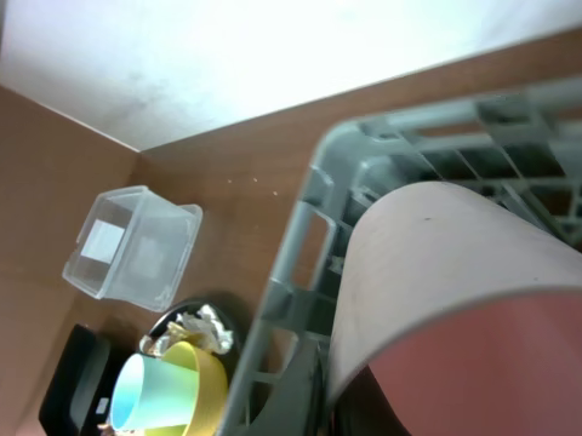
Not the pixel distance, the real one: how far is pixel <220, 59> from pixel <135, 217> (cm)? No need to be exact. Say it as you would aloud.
twenty-seven centimetres
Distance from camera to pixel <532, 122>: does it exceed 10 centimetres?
yes
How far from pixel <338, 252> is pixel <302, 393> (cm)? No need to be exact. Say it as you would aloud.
twenty-six centimetres
